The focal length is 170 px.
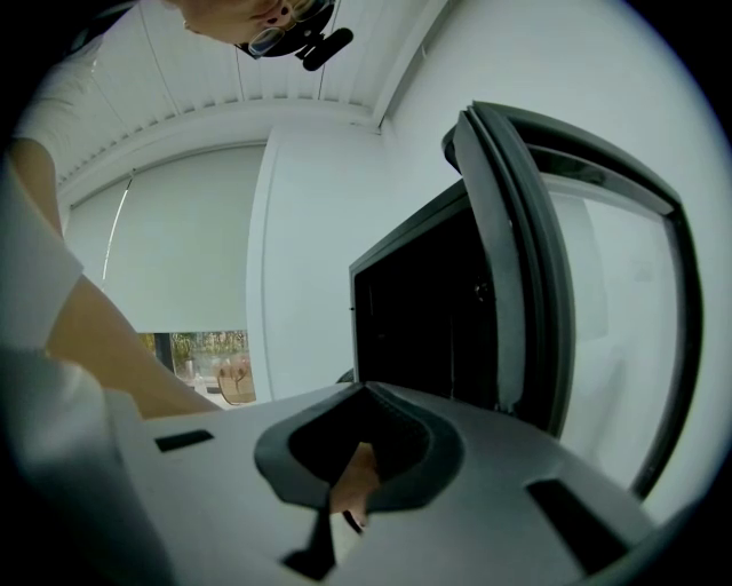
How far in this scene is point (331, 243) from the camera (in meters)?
1.086

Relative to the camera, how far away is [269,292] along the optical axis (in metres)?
0.943

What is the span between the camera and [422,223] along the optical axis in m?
0.193

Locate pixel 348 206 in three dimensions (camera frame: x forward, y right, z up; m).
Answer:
(1.157, -0.142, 0.631)

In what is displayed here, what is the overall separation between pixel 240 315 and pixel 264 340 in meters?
0.321

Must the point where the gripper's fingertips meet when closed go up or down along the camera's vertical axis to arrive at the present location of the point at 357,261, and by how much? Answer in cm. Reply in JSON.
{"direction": "up", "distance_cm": 12.8}

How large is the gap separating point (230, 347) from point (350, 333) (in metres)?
0.842

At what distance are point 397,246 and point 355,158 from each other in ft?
4.836

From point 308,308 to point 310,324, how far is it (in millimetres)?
96

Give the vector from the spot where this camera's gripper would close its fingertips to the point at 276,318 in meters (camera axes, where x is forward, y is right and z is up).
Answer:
(0.830, -0.530, -0.088)

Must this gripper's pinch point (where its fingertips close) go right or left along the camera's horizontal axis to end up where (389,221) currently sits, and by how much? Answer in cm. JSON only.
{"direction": "right", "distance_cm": 16.7}

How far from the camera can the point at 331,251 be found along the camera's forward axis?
1081mm

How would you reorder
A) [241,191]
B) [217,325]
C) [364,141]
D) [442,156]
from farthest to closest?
[364,141] → [241,191] → [217,325] → [442,156]

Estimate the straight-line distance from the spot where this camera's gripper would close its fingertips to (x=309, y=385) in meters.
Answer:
1.021

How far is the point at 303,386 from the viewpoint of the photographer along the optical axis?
925 mm

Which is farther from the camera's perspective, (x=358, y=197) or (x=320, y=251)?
(x=358, y=197)

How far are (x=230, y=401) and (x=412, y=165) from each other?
203.9cm

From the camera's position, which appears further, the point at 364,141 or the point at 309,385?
the point at 364,141

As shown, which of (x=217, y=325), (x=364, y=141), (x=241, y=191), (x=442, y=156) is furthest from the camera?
(x=364, y=141)

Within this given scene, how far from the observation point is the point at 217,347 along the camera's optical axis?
0.944m

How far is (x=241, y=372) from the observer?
89.8cm

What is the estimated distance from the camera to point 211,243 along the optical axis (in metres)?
1.003

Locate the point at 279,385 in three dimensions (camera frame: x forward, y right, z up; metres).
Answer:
(0.888, -0.521, -0.533)

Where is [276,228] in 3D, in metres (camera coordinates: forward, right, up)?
(0.997, -0.591, 0.427)

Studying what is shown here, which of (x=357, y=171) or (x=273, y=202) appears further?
(x=357, y=171)

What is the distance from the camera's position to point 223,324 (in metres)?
0.978

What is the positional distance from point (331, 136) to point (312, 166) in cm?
43.9
